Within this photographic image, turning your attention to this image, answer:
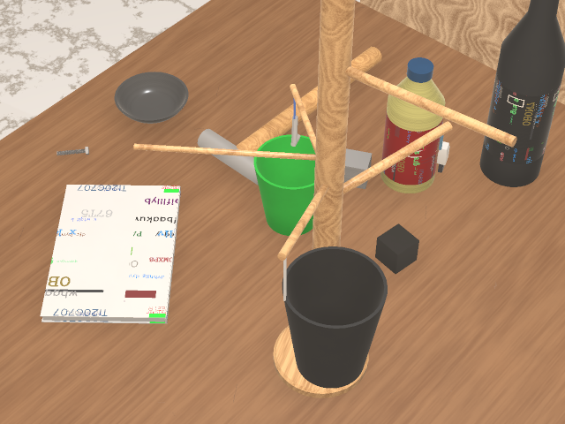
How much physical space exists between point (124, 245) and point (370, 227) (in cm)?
29.5

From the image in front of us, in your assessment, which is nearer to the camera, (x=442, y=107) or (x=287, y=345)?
(x=442, y=107)

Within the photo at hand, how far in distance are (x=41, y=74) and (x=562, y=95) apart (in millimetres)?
1620

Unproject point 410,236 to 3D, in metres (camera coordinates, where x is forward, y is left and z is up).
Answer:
(1.298, -0.149, -0.028)

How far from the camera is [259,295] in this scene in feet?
4.204

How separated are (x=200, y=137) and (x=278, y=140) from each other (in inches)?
5.68

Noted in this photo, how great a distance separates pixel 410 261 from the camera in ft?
4.302

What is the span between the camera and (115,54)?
3.072 m

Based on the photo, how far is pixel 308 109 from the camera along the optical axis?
1471 millimetres

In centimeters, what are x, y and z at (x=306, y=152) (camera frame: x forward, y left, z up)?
(133.5, -2.9, 7.1)

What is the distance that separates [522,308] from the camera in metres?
1.269

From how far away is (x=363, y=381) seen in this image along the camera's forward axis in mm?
1201

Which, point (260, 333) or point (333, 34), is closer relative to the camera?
point (333, 34)

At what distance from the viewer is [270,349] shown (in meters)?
1.230

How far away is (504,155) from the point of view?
1367 mm

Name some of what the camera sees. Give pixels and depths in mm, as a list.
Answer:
- book (113, 255): 1307 mm
- bottle (410, 128): 1314 mm

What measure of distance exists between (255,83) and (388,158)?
0.516 m
